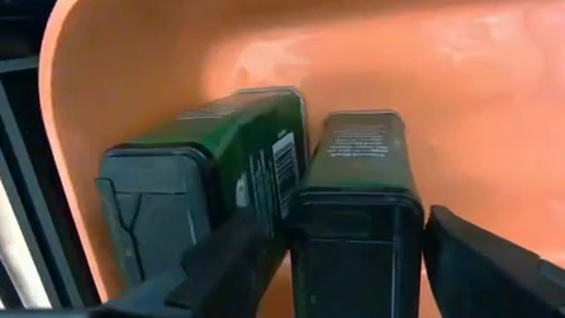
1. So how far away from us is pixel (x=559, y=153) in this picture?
Close to 0.155 m.
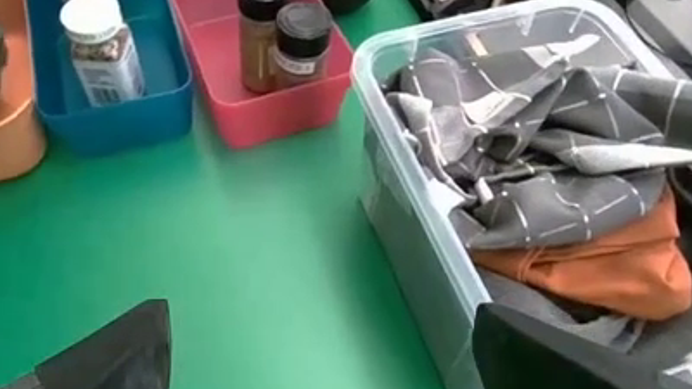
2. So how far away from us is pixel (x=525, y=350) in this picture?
Close to 0.092 m.
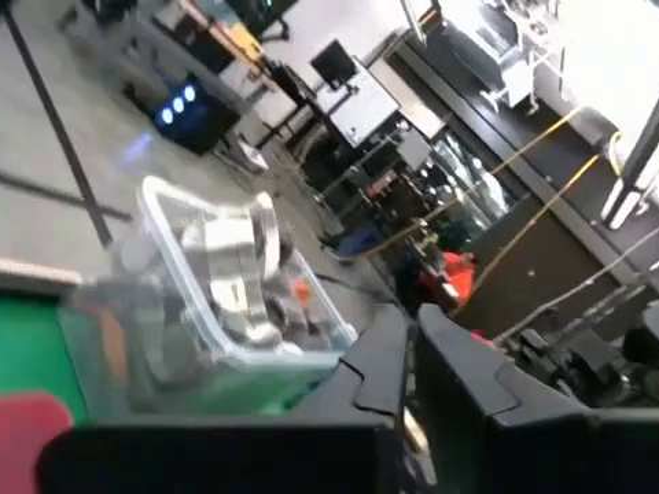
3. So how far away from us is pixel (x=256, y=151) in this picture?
Close to 4.593 m.
